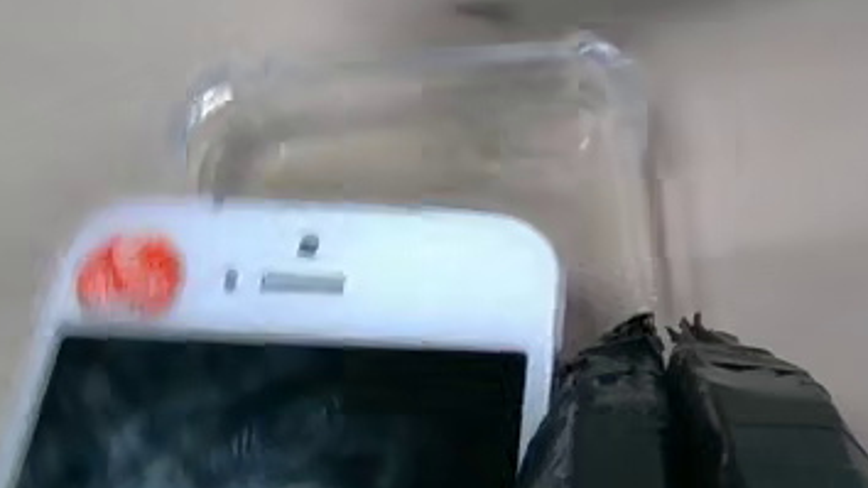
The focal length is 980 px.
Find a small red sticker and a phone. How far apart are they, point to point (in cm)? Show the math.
Small red sticker: pixel (133, 273), depth ≈ 10.7 cm
Phone: pixel (280, 405), depth ≈ 10.0 cm
Difference across the image ≈ 2.3 cm
Depth difference = 10.7 - 10.0 = 0.7 cm
Distance = sqrt(difference across the image^2 + depth difference^2) = sqrt(2.3^2 + 0.7^2) = 2.4 cm
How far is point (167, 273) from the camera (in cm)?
10.7
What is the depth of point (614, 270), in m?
0.119
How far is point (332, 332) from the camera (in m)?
0.103
